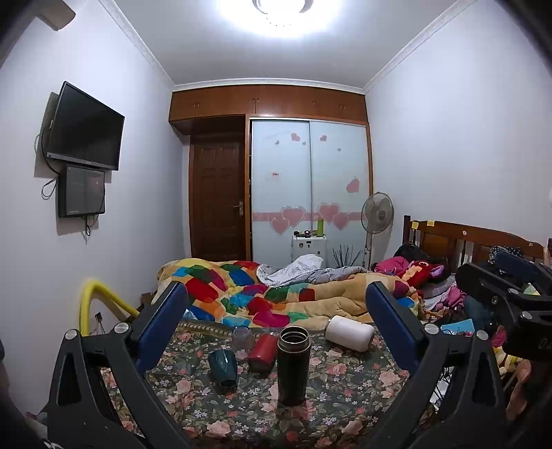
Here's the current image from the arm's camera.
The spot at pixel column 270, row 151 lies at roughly 242 cm from the camera.
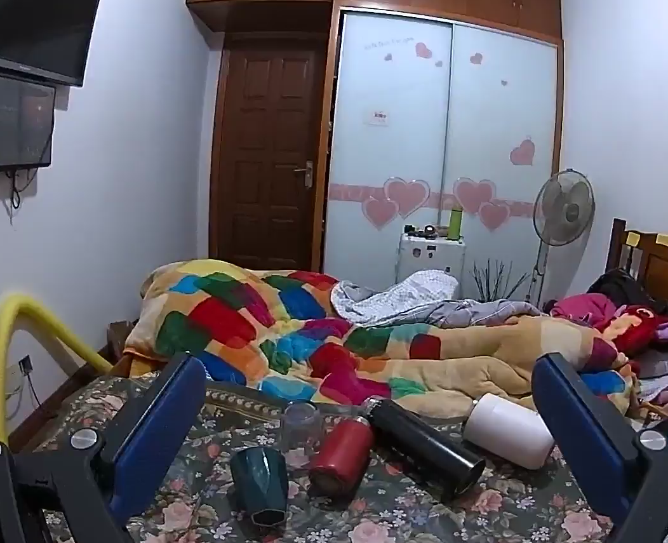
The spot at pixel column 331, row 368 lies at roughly 90 cm from the camera.
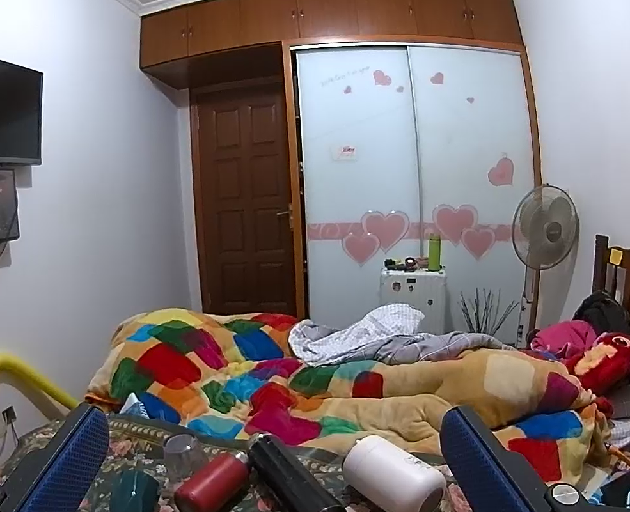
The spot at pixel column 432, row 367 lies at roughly 92 cm from the camera.
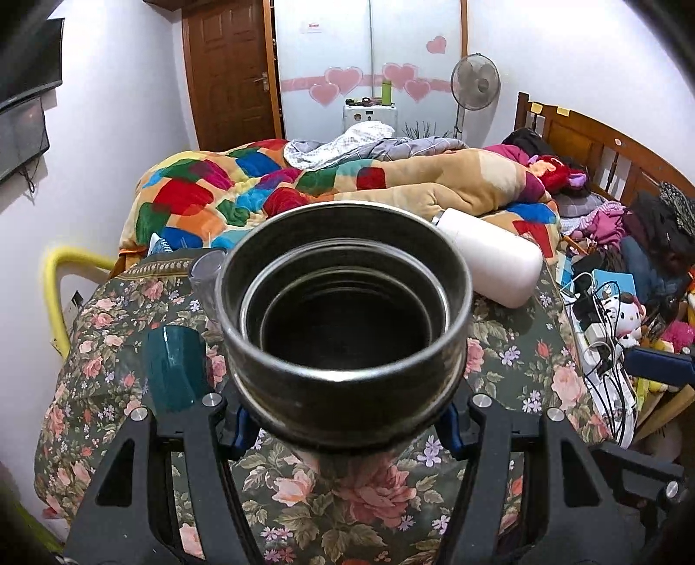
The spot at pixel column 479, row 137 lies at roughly 174 cm from the camera.
